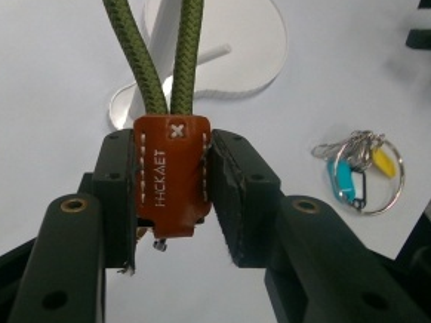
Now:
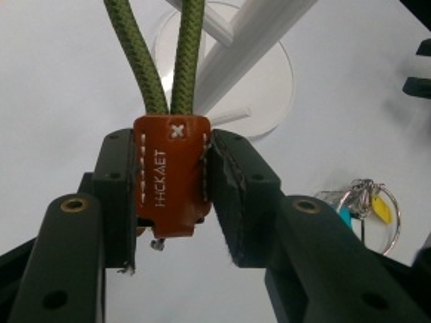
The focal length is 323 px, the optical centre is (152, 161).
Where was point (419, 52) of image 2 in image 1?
[421, 5]
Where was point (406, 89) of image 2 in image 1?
[409, 43]
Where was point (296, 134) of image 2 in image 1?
[292, 91]
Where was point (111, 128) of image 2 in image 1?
[103, 87]
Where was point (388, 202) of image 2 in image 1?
[390, 154]
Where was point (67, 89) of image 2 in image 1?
[59, 52]
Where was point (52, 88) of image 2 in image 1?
[45, 51]
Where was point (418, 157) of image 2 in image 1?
[424, 113]
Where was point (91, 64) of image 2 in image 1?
[82, 28]
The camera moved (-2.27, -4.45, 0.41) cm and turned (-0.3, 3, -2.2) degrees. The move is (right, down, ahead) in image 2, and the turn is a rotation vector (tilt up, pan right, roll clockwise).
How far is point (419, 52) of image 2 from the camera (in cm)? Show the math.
In image 1: (421, 5)
Lens distortion: small
Without the rotation = (421, 5) rotated by (0.3, -3, 2.2) degrees = (400, 19)
Shift in y = 19 - 52 = -33 px
Pixels from centre = 19 - 161 = -142 px
Depth = (focal length · move down - pixels from centre · move ahead) / shift = (323 · (-4.45) - (-142) · 0.41) / (-33) = (-1437.35 - (-58.22)) / (-33) = -1379.13 / (-33) = 41.8 cm
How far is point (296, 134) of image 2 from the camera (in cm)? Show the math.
In image 1: (292, 91)
Lens distortion: small
Without the rotation = (292, 91) rotated by (0.3, -3, 2.2) degrees = (275, 96)
Shift in y = 96 - 134 = -38 px
Pixels from centre = 96 - 161 = -65 px
Depth = (focal length · move down - pixels from centre · move ahead) / shift = (323 · (-4.45) - (-65) · 0.41) / (-38) = (-1437.35 - (-26.65)) / (-38) = -1410.7 / (-38) = 37.1 cm
